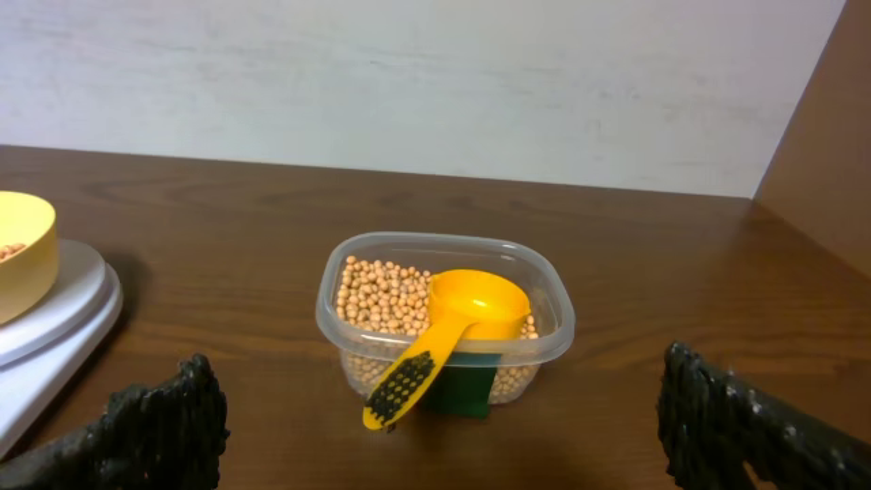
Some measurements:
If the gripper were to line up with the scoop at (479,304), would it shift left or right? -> Right, no doubt.
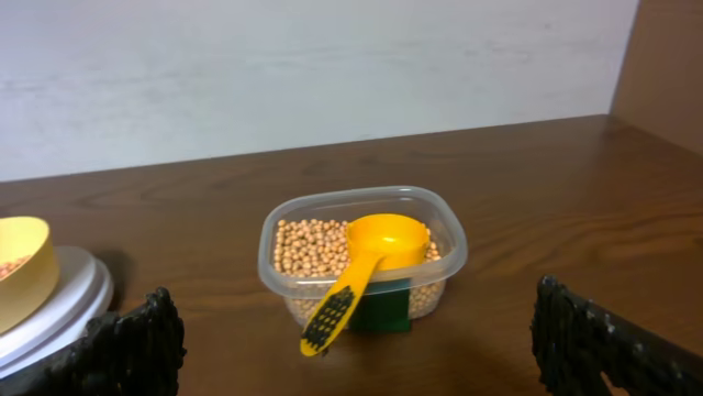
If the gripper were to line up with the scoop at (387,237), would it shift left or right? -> Right, no doubt.
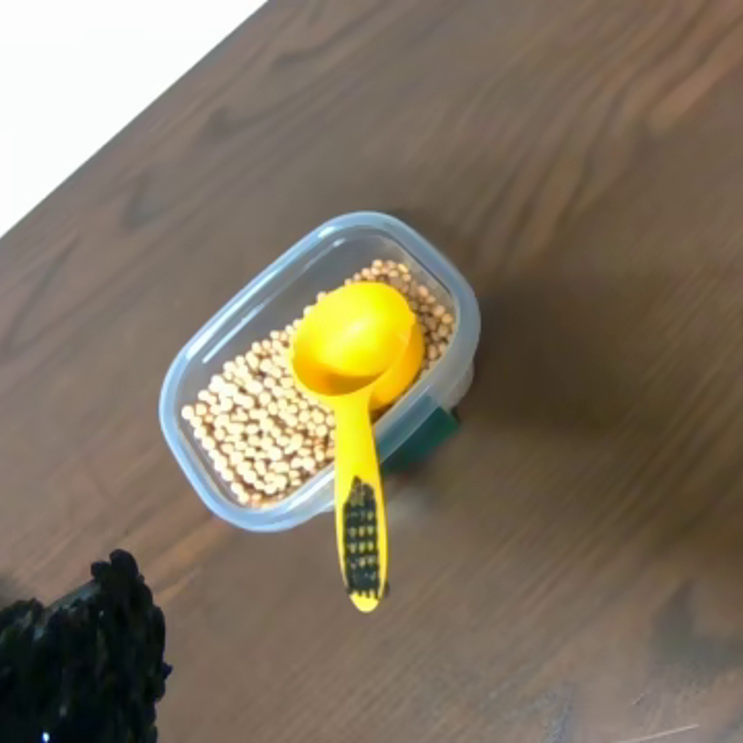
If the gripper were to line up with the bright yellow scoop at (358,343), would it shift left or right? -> Left, no doubt.
